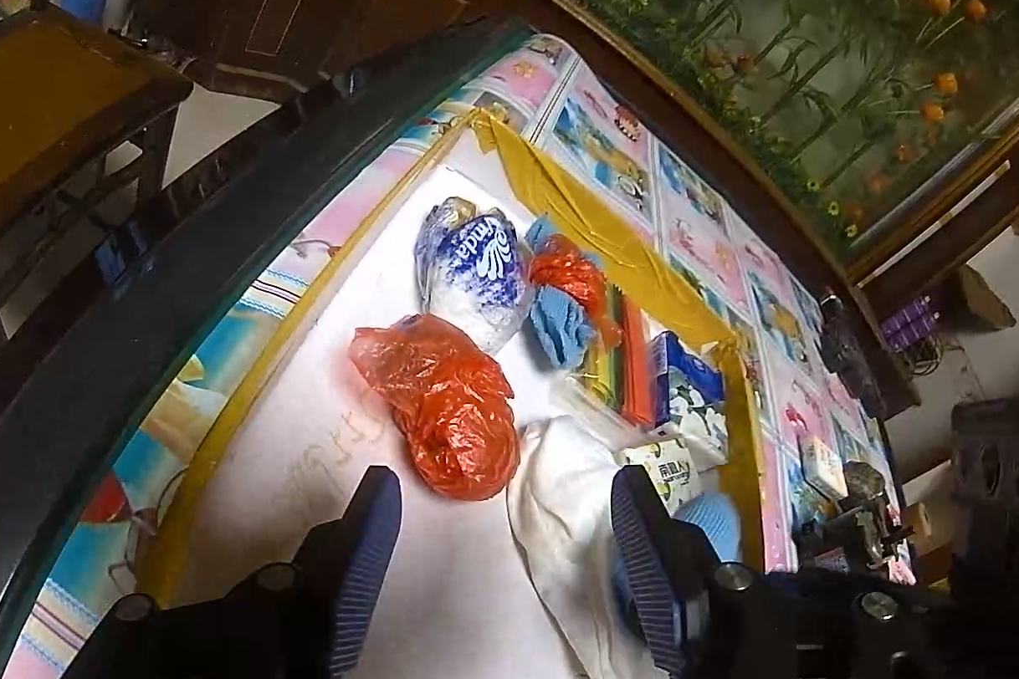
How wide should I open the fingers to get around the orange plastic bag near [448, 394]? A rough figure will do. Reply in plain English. Looks like 4cm.
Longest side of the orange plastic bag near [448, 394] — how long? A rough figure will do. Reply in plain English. I'd say 7cm.
